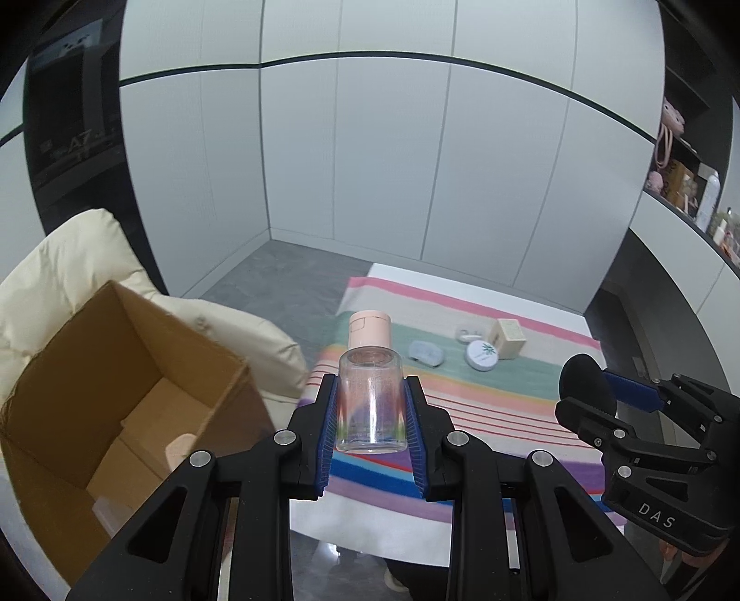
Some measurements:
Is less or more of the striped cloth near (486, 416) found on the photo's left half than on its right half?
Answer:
less
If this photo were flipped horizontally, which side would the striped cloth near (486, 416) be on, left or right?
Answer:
left
